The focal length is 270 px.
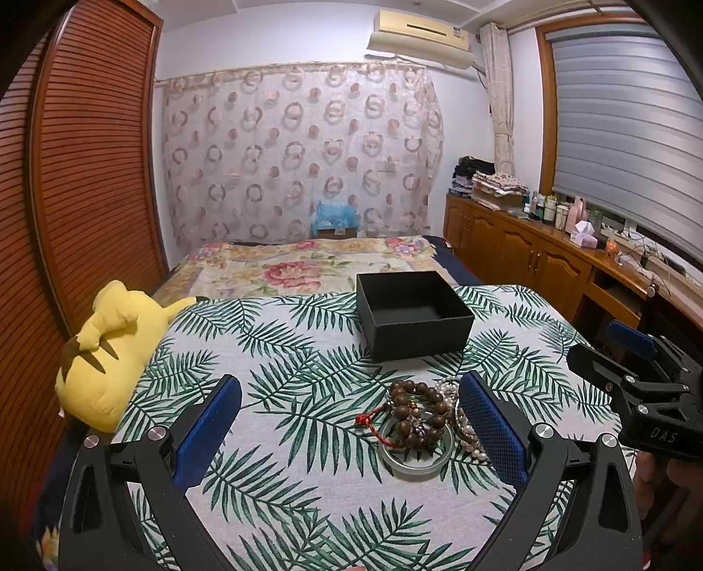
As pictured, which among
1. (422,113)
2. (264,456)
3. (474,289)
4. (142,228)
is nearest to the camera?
(264,456)

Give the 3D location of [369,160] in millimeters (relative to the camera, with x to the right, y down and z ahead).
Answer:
(141, -1011, 2022)

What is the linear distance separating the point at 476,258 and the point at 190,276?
74.16 inches

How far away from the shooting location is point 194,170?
1774mm

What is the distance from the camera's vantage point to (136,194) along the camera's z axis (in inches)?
34.16

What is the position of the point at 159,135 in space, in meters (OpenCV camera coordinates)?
(-1.580, -1.269, 1.558)

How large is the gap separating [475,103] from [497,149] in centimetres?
53.1

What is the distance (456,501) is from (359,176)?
2.192 metres

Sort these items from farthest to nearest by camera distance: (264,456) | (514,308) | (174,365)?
1. (514,308)
2. (174,365)
3. (264,456)

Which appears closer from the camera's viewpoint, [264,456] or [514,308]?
[264,456]

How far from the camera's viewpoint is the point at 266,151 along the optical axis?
1.846m

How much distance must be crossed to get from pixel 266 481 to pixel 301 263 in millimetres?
1179

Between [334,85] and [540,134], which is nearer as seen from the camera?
[540,134]

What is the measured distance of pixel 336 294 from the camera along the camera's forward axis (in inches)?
17.86

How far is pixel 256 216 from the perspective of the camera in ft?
6.741

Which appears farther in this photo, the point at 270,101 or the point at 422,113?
the point at 422,113

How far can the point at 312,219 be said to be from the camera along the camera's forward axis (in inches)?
85.12

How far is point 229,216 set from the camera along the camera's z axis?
2.005 metres

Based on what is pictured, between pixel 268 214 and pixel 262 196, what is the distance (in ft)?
0.530

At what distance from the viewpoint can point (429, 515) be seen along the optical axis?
0.151 m

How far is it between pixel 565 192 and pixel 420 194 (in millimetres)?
1211

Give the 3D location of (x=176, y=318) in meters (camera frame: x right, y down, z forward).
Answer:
(-0.287, 0.051, 0.374)

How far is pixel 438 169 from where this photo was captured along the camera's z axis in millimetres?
2129
